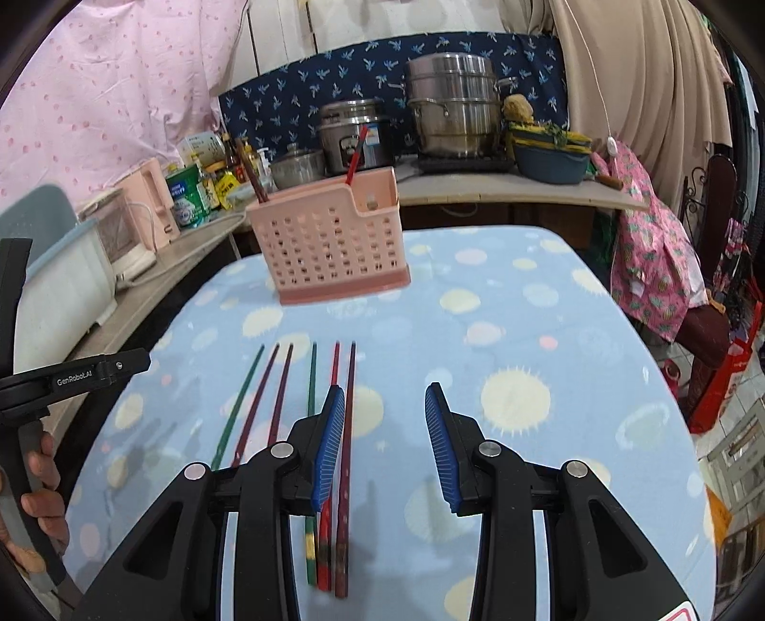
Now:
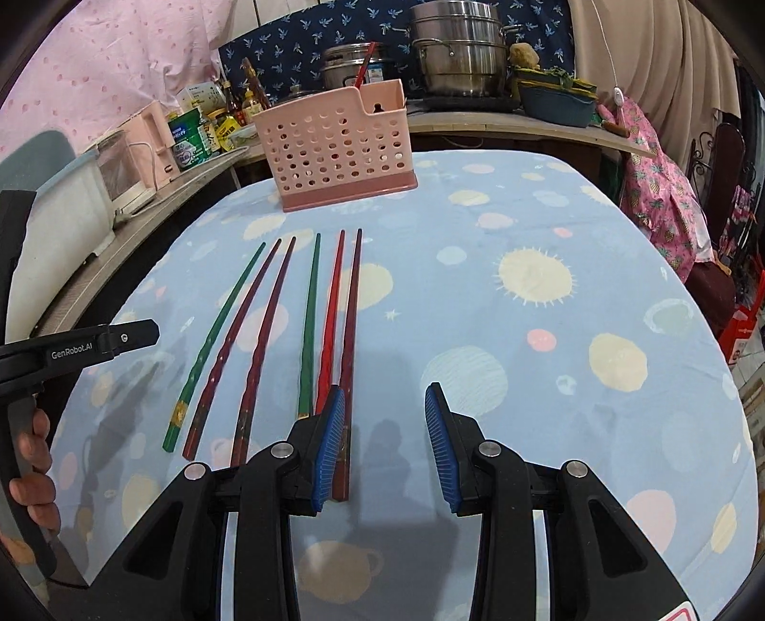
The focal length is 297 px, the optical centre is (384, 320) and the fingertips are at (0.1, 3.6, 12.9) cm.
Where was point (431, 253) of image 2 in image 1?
[420, 377]
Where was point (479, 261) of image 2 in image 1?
[464, 387]
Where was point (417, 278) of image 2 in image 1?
[405, 407]
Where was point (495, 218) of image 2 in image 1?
[484, 330]
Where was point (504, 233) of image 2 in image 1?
[490, 350]
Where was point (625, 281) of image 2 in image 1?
[603, 394]
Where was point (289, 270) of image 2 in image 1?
[288, 384]
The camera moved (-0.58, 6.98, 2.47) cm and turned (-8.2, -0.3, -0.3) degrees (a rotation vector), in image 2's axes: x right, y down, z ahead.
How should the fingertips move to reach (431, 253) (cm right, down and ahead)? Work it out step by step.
Same point in image 1: (420, 377)
Lens distortion: small
With the camera's turn undone = (420, 377) rotated by (8.2, 0.3, 0.3) degrees = (421, 334)
Parallax in y = 334 - 253 = 81 px
Pixels from centre = 334 - 320 = 14 px
Depth = (focal length × move down - pixels from centre × move ahead) / parallax = (297 × 6.98 - 14 × 2.47) / 81 = (2073.06 - 34.58) / 81 = 2038.48 / 81 = 25.2 cm
Right of the camera ≈ 4.1 cm
Down from the camera ≈ -5.8 cm
Offset = (right, down, depth) - fingertips = (4.1, -5.8, 25.2) - (0.1, 3.6, 12.9) = (4.0, -9.4, 12.3) cm
Between the fingers? no
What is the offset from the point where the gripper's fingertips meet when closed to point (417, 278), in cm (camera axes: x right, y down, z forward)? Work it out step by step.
Same point in image 1: (405, 407)
Lens distortion: small
With the camera's turn undone = (405, 407) rotated by (8.2, 0.3, 0.3) degrees = (406, 363)
Parallax in y = 363 - 278 = 85 px
Pixels from centre = 363 - 320 = 43 px
Depth = (focal length × move down - pixels from centre × move ahead) / parallax = (297 × 6.98 - 43 × 2.47) / 85 = (2073.06 - 106.21) / 85 = 1966.85 / 85 = 23.1 cm
Right of the camera = (x - centre x) × depth / focal length = (417 - 384) × 23.1 / 297 = 2.6 cm
Down from the camera = (y - centre y) × depth / focal length = (278 - 320) × 23.1 / 297 = -3.3 cm
Offset = (right, down, depth) - fingertips = (2.6, -3.3, 23.1) - (0.1, 3.6, 12.9) = (2.5, -6.9, 10.2) cm
Between the fingers? no
